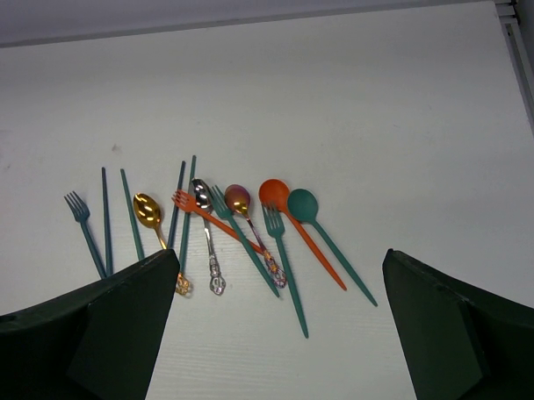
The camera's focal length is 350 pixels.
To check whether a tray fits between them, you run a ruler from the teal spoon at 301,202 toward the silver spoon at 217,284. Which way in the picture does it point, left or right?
left

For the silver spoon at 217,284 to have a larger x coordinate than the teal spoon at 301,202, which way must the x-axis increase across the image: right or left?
left

